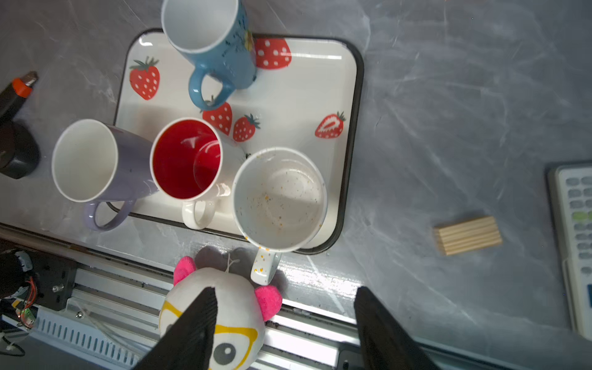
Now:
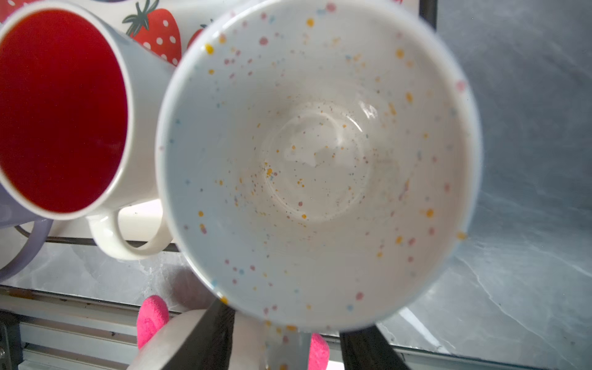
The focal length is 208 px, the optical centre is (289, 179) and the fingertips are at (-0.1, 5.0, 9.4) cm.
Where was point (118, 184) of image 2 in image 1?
[207, 191]
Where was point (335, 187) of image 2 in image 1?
[299, 212]
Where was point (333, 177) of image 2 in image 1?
[299, 206]
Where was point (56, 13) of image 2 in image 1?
[193, 121]
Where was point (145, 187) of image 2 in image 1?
[213, 194]
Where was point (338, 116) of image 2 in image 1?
[305, 176]
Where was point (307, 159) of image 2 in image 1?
[287, 195]
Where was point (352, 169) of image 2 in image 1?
[309, 204]
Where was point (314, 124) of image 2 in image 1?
[293, 177]
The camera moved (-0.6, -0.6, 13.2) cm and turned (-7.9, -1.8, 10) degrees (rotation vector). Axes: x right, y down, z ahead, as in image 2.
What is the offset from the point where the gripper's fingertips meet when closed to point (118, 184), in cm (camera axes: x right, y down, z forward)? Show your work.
Same point in image 1: (207, 191)
Lens distortion: small
Corrected for the turn = (207, 191) rotated by (7.9, 1.8, -10) degrees = (215, 176)
Disparity in x = 215 - 118 = 97 px
Pixels from centre = 215 - 289 = -74 px
Depth = (focal length * move right - pixels from centre * move ahead) / disparity = (208 * (-0.6) - (-74) * 13.2) / 97 = (-124.8 - (-976.8)) / 97 = 852 / 97 = 8.8 cm
Right of the camera = (x - centre x) * depth / focal length = (118 - 289) * 8.8 / 208 = -7.2 cm
Down from the camera = (y - centre y) * depth / focal length = (184 - 179) * 8.8 / 208 = 0.2 cm
Offset = (right, down, depth) - fingertips = (-7.2, 0.2, 8.8) - (-0.1, 5.0, 9.4) = (-7.1, -4.8, -0.6) cm
Between the fingers? no
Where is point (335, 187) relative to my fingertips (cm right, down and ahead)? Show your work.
Same point in image 1: (299, 212)
Lens distortion: small
Corrected for the turn = (299, 212) rotated by (7.9, 1.8, -10) degrees = (308, 180)
Disparity in x = 308 - 335 = -27 px
Pixels from centre = 308 - 289 = 19 px
Depth = (focal length * move right - pixels from centre * move ahead) / disparity = (208 * (-0.6) - 19 * 13.2) / (-27) = (-124.8 - 250.8) / (-27) = -375.6 / (-27) = 13.9 cm
Right of the camera = (x - centre x) * depth / focal length = (335 - 289) * 13.9 / 208 = 3.1 cm
Down from the camera = (y - centre y) * depth / focal length = (187 - 179) * 13.9 / 208 = 0.5 cm
Offset = (right, down, depth) - fingertips = (3.1, 0.5, 13.9) - (-0.1, 5.0, 9.4) = (3.2, -4.5, 4.5) cm
Between the fingers? no
